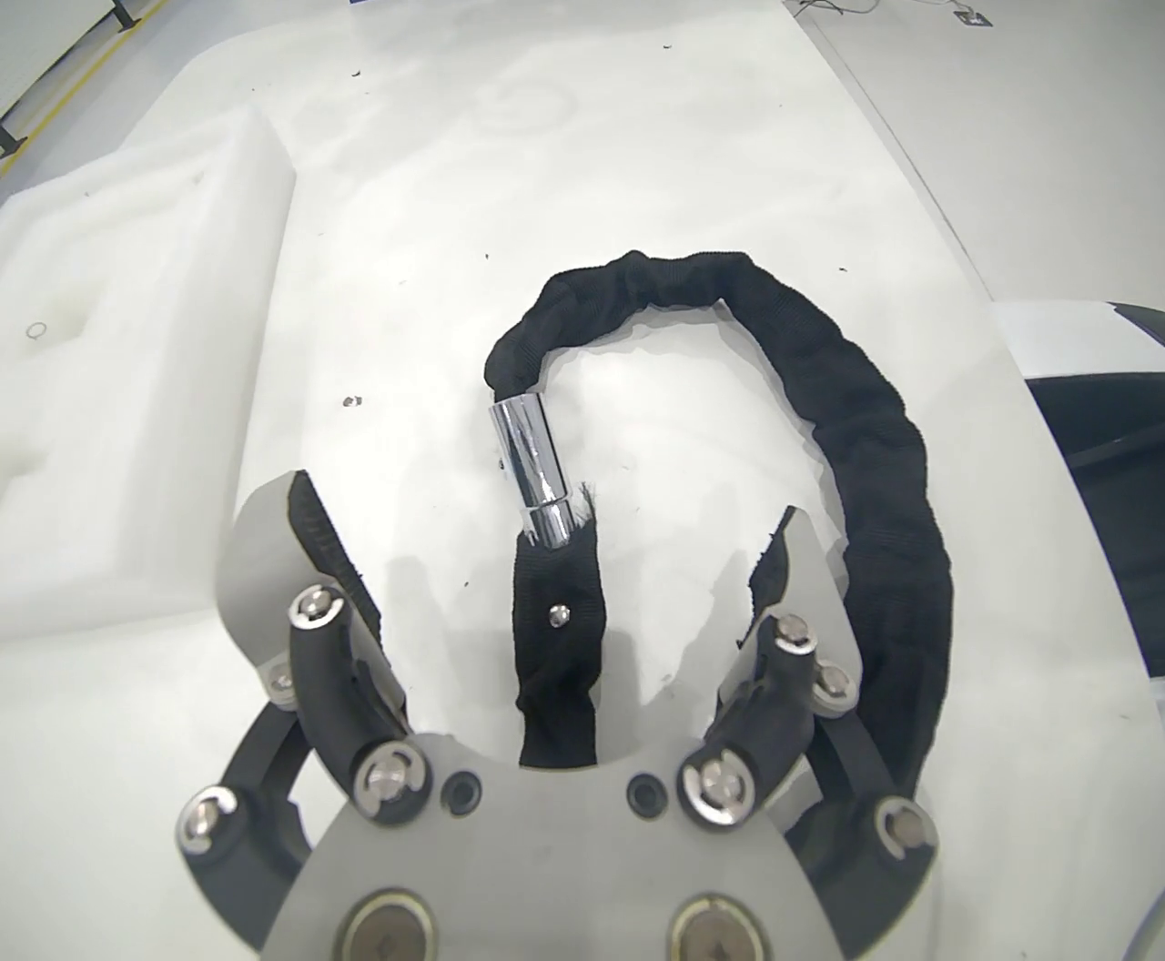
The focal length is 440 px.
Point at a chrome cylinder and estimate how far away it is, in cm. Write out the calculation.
Location: (531, 465)
Edges: (510, 398), (558, 547)
Apparent size = sqrt((558 - 510)^2 + (547 - 398)^2) = 157 px
Physical size: about 4.8 cm
Distance from the camera = focal length * physical size / apparent size = 440 * 4.8 / 157 = 13.5 cm
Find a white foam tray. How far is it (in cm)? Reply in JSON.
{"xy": [135, 265], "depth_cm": 21.8}
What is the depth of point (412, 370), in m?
0.201
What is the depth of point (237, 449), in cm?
19.2
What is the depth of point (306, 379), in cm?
20.7
